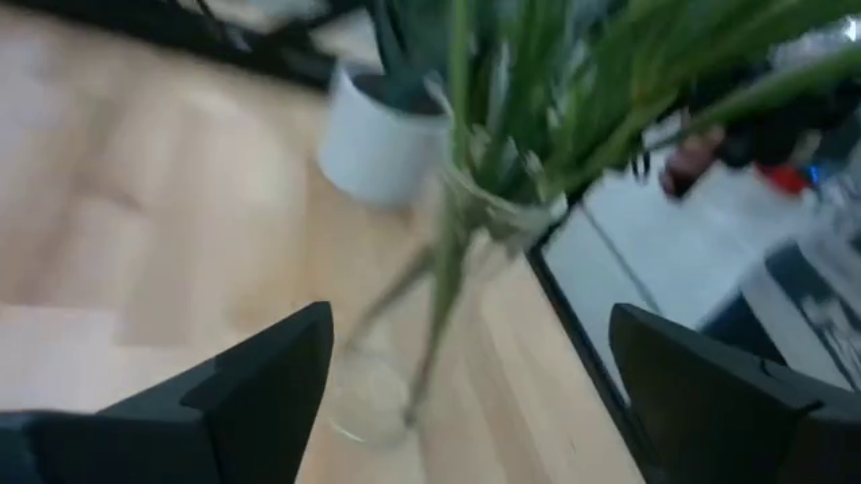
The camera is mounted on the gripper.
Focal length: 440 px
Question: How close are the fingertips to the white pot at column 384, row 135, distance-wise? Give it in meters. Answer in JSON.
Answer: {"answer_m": 0.234}

